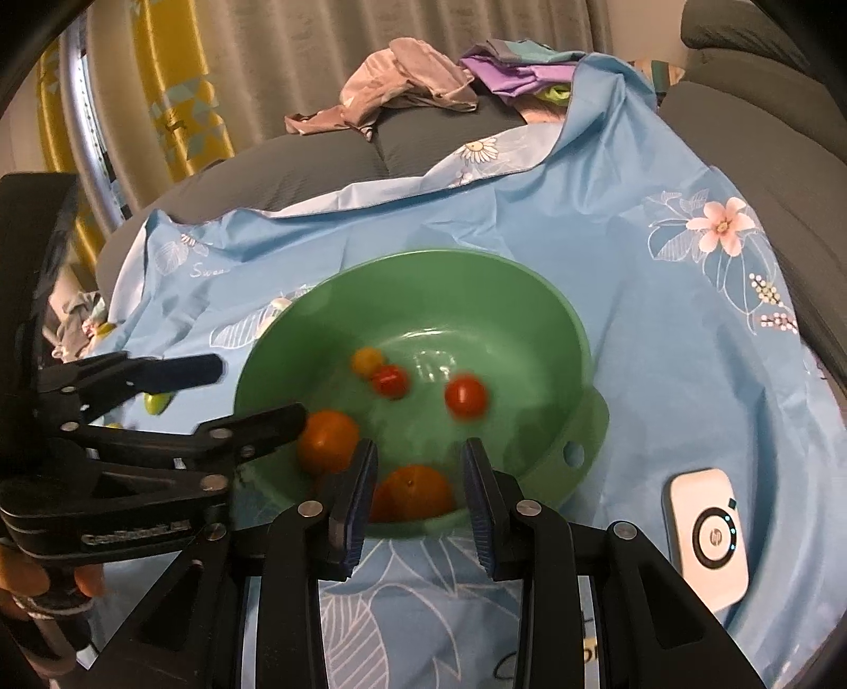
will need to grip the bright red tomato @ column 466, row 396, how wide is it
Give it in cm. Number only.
2.8
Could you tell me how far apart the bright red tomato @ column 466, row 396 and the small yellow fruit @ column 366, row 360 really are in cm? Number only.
8.6
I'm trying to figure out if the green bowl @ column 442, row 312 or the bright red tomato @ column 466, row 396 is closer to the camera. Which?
bright red tomato
